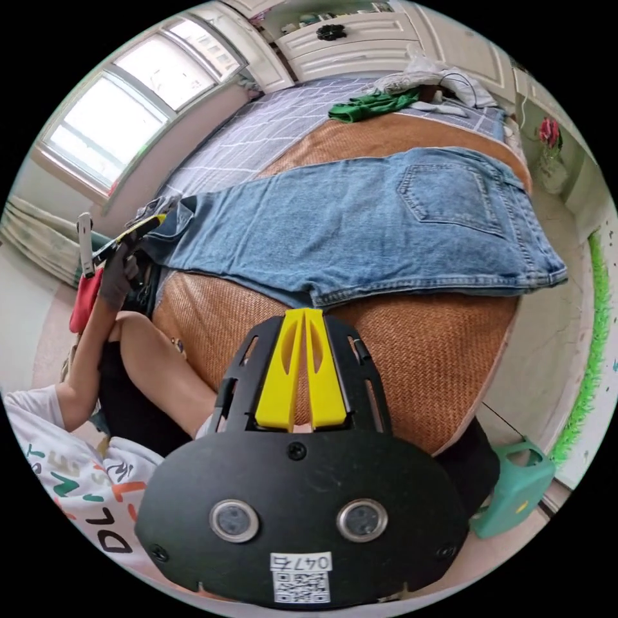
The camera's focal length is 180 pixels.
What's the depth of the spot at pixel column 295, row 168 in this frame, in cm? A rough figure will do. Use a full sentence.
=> The camera sees the spot at pixel column 295, row 168 at a depth of 39 cm.
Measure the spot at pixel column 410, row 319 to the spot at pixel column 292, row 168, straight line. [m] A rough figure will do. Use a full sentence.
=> The actual distance between the spot at pixel column 410, row 319 and the spot at pixel column 292, row 168 is close to 0.47 m.
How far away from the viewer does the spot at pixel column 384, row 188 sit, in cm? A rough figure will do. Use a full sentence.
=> The spot at pixel column 384, row 188 is at a depth of 27 cm.
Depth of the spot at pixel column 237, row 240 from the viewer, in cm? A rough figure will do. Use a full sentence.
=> In this image, the depth of the spot at pixel column 237, row 240 is roughly 38 cm.
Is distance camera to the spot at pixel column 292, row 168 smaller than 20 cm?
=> no
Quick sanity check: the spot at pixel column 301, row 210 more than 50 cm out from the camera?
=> no
